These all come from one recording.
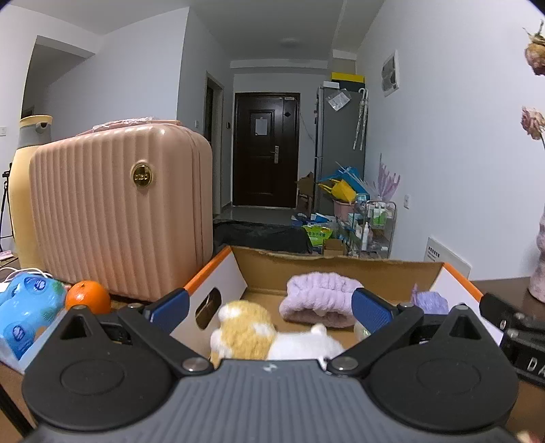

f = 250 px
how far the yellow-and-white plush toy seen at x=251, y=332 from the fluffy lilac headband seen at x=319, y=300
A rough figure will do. 0.1 m.
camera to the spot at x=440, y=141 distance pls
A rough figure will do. 1.1 m.
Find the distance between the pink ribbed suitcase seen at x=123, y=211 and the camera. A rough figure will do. 0.3 m.
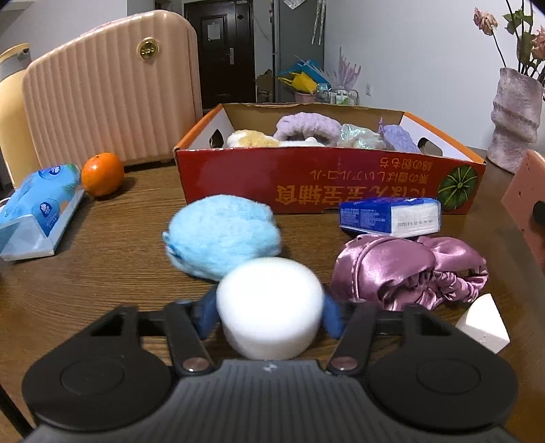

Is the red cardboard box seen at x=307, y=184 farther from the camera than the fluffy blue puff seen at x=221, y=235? Yep.
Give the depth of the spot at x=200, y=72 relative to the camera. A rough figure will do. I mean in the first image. 2.6 m.
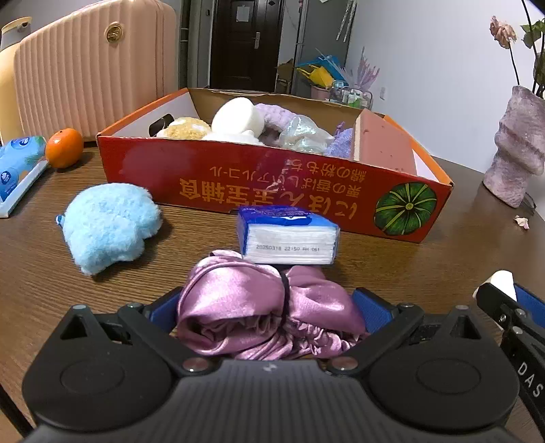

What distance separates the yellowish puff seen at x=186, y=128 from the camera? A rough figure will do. 0.2 m.
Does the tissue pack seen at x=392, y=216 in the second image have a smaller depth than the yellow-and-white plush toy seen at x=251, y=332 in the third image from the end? Yep.
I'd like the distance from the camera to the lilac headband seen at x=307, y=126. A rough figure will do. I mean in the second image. 0.3 m.
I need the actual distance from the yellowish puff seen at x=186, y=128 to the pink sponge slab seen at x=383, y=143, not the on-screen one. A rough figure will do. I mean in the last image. 0.2 m.
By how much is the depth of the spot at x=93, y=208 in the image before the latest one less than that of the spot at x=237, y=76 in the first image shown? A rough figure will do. 3.7 m.
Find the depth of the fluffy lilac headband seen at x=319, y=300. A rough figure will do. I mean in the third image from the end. 0.3 m.
